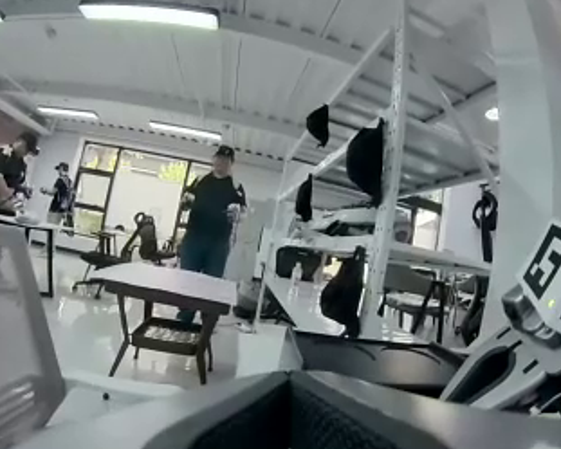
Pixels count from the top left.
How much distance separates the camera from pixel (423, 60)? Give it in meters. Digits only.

1.048

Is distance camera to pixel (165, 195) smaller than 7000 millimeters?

Yes

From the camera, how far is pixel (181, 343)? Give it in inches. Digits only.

53.3

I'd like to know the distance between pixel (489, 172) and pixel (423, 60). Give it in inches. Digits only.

23.6

